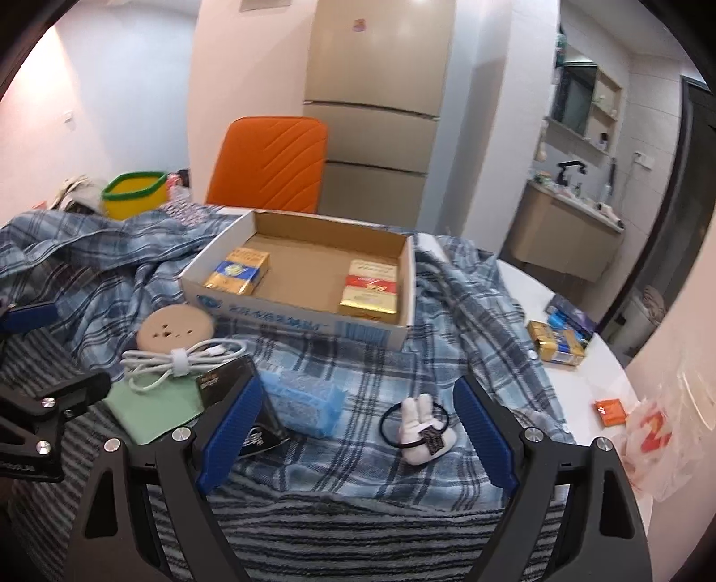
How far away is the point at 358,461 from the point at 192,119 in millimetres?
1986

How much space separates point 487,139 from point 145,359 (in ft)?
4.286

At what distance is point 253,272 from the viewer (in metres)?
0.299

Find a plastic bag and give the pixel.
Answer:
[653,439]

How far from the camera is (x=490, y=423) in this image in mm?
76

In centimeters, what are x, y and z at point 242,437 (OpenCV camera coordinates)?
(-4.2, 4.9, 8.4)

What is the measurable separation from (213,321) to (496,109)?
49.28 inches

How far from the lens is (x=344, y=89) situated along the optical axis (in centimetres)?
79.7

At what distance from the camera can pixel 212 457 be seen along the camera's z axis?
2.44 inches

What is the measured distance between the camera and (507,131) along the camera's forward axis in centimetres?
88.3

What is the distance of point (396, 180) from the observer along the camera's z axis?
3.360 feet

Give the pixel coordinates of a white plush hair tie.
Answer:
(423,428)

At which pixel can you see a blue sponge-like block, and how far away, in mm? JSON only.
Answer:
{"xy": [309, 399], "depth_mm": 187}

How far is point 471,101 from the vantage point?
42.71 inches

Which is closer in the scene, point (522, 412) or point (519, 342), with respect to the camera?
point (522, 412)

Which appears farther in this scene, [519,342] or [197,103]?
[197,103]

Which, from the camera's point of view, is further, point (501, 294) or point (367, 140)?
point (367, 140)

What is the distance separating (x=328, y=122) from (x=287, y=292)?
88.8 centimetres

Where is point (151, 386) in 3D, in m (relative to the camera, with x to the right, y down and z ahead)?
(-0.152, 0.062, 0.154)

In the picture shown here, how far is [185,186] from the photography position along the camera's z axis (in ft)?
7.157
